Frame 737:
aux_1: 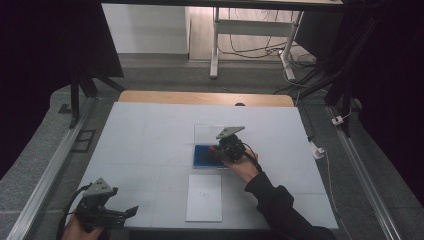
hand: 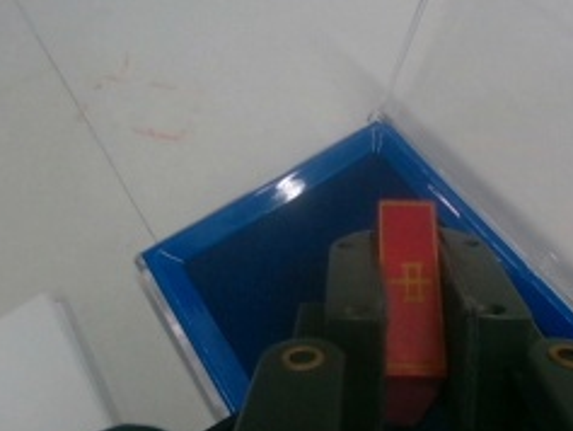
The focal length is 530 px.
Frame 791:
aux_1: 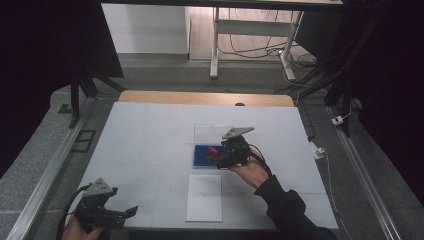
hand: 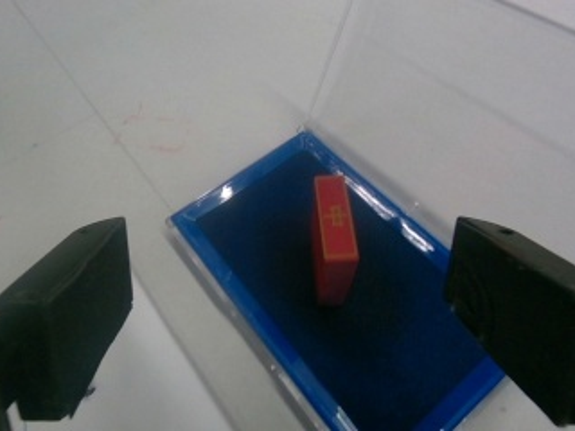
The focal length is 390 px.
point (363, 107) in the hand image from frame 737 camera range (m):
0.19
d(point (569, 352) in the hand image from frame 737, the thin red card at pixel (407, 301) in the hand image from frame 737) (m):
0.03
